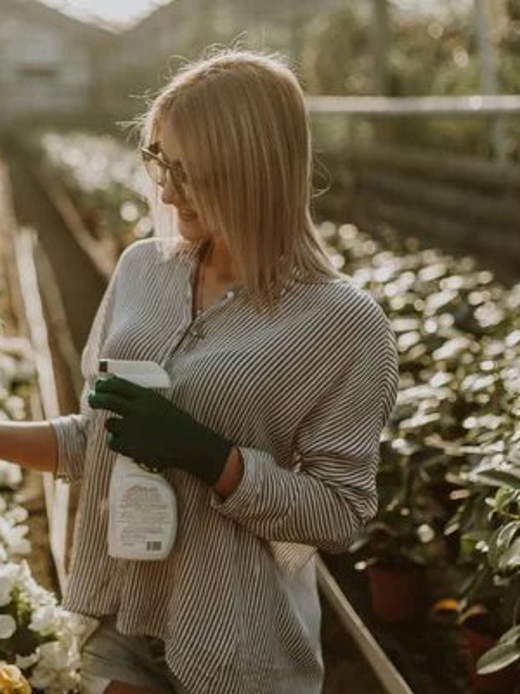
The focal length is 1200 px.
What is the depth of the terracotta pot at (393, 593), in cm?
329.3
